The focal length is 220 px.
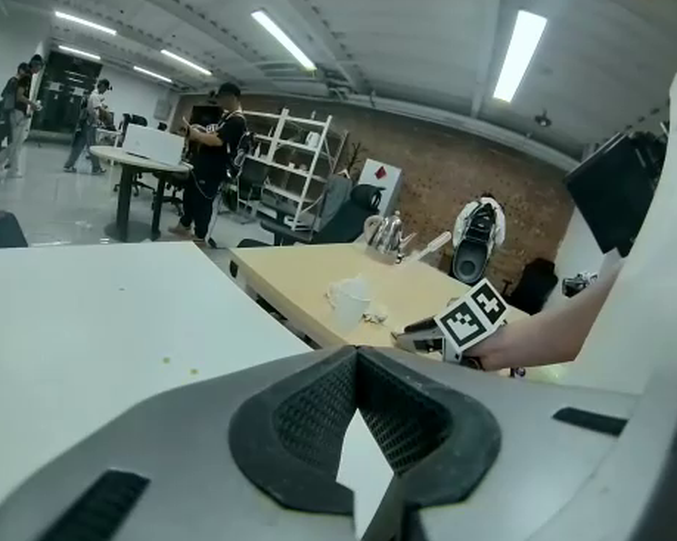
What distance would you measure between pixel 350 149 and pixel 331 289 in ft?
12.10

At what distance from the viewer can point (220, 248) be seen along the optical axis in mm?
2178

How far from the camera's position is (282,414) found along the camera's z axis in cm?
7.7

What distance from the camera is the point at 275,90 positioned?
3.81 meters

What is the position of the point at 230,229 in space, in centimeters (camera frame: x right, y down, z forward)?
(-144.2, -52.4, 279.6)

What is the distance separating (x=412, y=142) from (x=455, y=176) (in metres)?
0.89

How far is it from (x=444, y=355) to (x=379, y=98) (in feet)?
12.45

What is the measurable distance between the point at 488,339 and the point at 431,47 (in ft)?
9.85

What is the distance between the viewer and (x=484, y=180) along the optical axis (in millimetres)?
2781

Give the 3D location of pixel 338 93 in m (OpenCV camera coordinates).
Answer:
(-0.036, -3.013, 3.104)

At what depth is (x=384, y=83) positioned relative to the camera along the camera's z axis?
280.6cm

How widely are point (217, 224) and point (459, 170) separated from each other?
3.61m

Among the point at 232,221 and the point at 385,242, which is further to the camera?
the point at 232,221

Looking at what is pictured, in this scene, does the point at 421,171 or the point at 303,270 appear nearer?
the point at 303,270

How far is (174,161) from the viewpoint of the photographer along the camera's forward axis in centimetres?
145.0

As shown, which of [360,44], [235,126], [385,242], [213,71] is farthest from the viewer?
[213,71]

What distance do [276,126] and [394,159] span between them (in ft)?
7.76

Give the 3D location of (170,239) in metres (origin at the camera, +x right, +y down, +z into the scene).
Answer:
(-1.670, -0.262, 1.924)

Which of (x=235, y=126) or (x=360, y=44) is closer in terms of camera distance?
(x=235, y=126)

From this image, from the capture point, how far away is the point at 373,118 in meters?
3.28

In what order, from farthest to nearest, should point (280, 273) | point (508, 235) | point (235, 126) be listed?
point (508, 235) → point (235, 126) → point (280, 273)

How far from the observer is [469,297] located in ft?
0.91

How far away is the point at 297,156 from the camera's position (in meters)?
3.65
